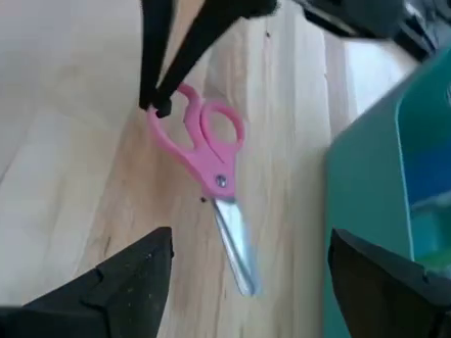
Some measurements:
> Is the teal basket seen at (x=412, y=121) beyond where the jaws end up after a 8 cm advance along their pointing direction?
Yes
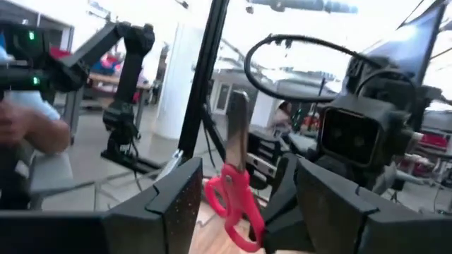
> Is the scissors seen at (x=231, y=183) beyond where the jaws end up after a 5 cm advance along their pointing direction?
No
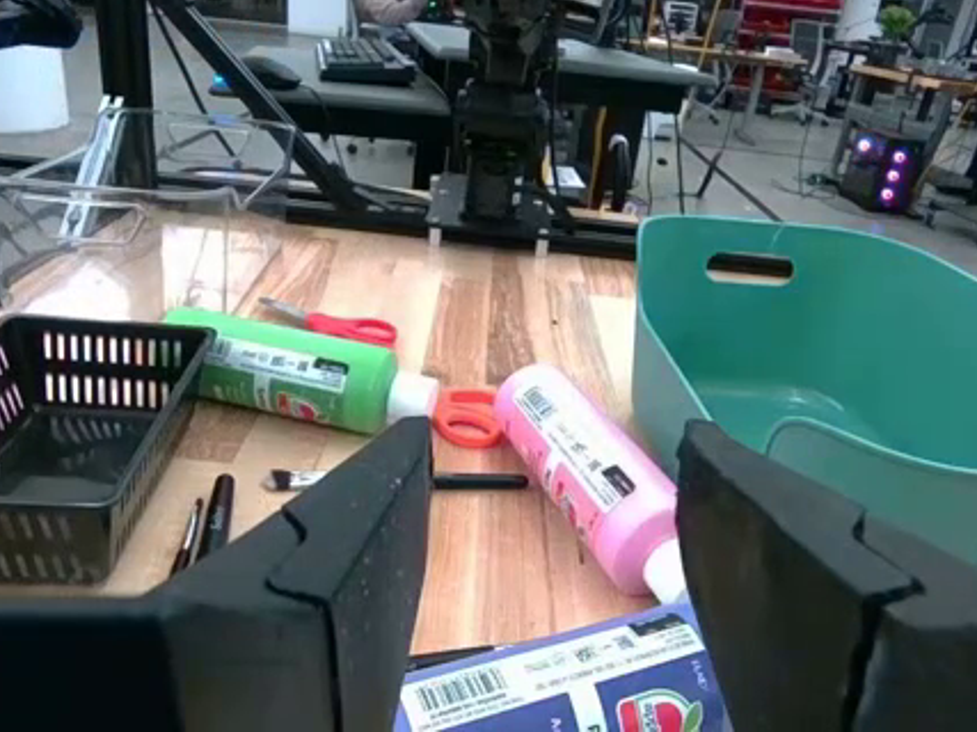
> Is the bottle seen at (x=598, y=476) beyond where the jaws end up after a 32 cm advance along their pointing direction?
No
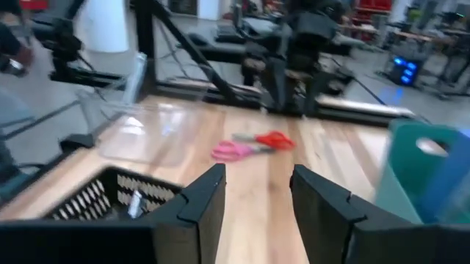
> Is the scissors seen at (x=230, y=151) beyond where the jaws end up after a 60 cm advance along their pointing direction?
No
